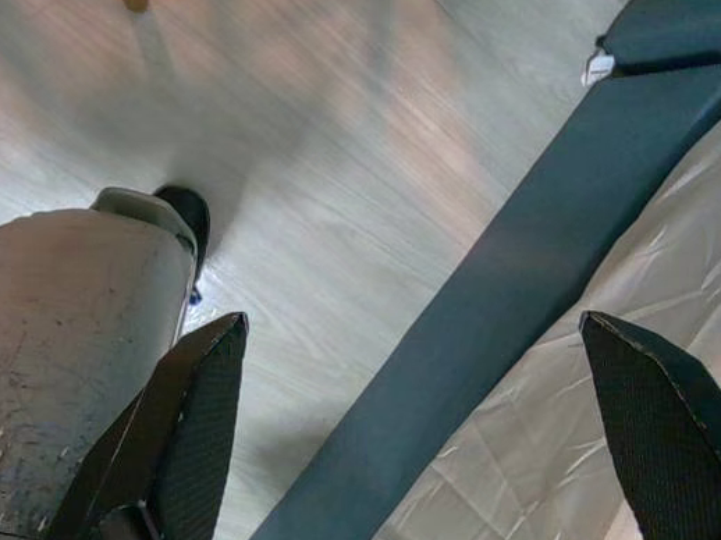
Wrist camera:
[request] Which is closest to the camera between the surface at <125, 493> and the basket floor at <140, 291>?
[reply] not in view
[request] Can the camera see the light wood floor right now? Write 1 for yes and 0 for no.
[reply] 1
